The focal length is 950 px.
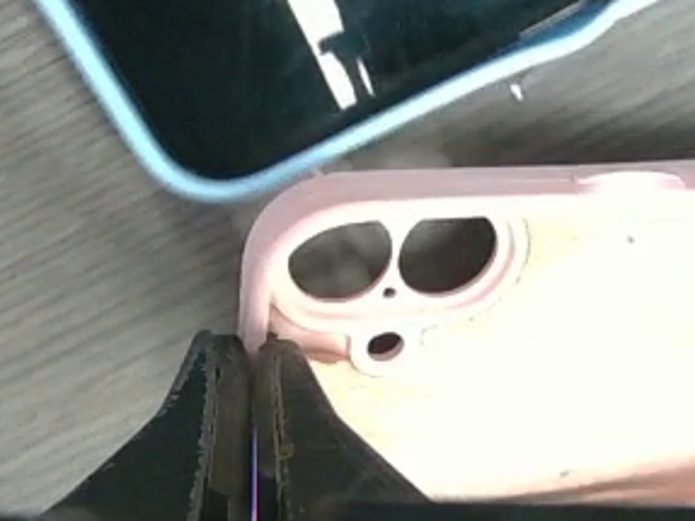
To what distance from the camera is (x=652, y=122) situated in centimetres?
16.4

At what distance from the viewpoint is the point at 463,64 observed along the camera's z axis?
0.454ft

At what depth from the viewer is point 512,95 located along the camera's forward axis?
0.155 meters

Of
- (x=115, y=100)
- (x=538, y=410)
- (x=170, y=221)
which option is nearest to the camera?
(x=115, y=100)

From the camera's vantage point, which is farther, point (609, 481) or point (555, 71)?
point (609, 481)

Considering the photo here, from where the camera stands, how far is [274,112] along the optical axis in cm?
13.6

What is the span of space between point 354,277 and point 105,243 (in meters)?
0.041

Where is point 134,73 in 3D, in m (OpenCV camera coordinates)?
(-0.029, -0.025, 0.127)

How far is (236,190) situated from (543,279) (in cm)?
5.3

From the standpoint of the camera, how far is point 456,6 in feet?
0.438

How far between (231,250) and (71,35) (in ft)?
0.161

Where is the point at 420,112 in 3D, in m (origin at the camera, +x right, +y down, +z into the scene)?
(0.011, -0.022, 0.141)

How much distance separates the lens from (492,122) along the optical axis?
15.6 cm

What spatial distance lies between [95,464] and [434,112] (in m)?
0.090

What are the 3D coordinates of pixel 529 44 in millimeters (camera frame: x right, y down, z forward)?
(26, -31, 139)

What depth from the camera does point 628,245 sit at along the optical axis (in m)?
0.160

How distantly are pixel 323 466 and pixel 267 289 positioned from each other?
48 mm

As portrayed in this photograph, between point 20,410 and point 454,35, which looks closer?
point 454,35

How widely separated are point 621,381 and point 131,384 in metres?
0.090

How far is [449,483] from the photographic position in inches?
7.25

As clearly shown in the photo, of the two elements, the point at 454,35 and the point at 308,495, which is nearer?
the point at 308,495

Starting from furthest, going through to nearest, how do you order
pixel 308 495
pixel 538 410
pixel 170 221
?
pixel 538 410 > pixel 170 221 > pixel 308 495

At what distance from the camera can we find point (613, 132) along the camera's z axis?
0.163 meters
